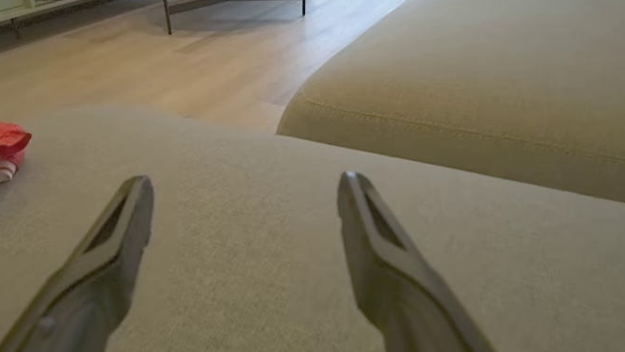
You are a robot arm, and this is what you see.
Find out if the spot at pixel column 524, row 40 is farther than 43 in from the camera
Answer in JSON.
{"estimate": false}

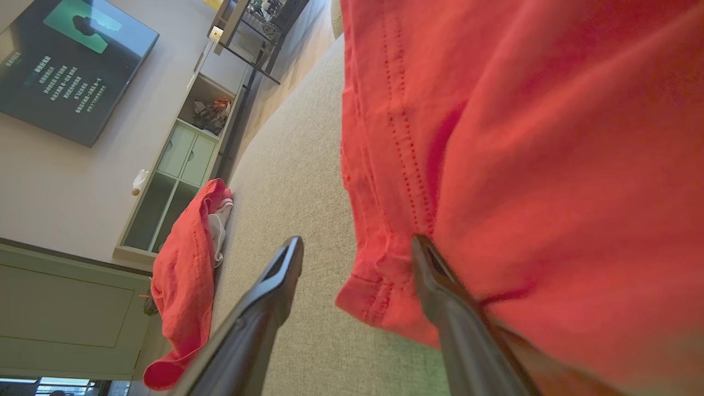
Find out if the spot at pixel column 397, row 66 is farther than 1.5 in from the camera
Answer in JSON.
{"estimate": true}

